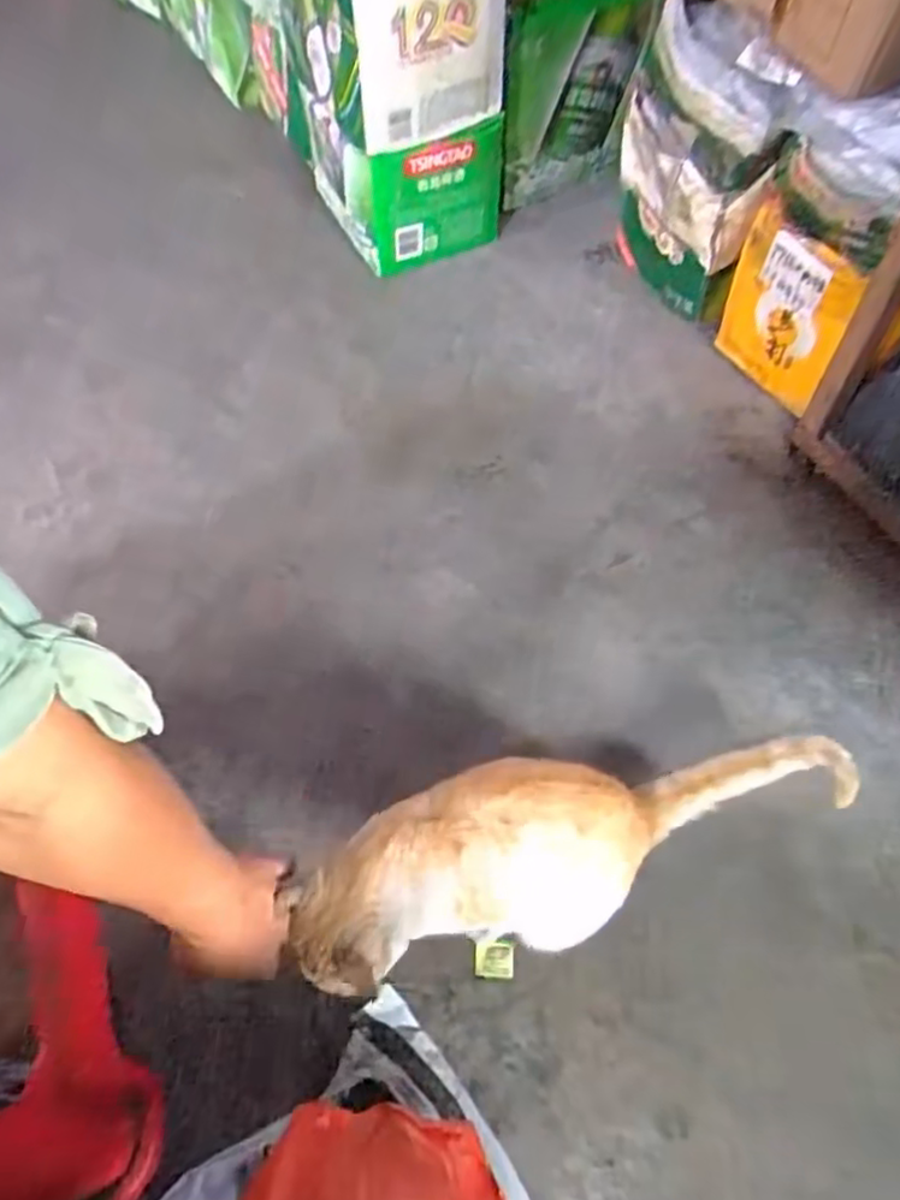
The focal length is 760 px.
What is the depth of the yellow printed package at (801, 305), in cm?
100.9
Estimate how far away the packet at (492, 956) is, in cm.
71.6
